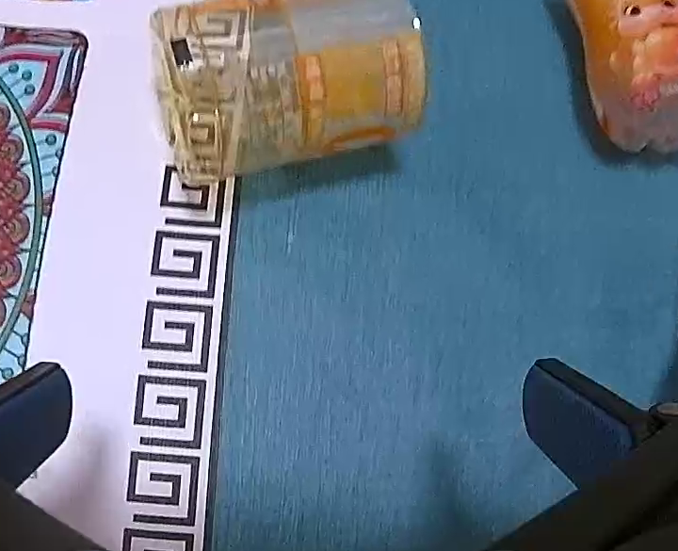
the spot at pixel (442, 548) depth from viewpoint - 22.0 centimeters
camera proximity the spot at pixel (522, 9) vs the spot at pixel (135, 348) - The spot at pixel (135, 348)
the spot at pixel (125, 174) depth estimate - 23.5 centimeters
the spot at pixel (73, 60) distance to camera - 24.3 centimeters
the spot at pixel (522, 9) → the spot at pixel (135, 348) length - 21.9 centimeters
the spot at pixel (486, 237) depth (from camera) - 25.6 centimeters
distance from camera to the spot at pixel (401, 471) - 22.5 centimeters
range the spot at pixel (401, 471) to the spot at pixel (442, 548) - 3.0 centimeters
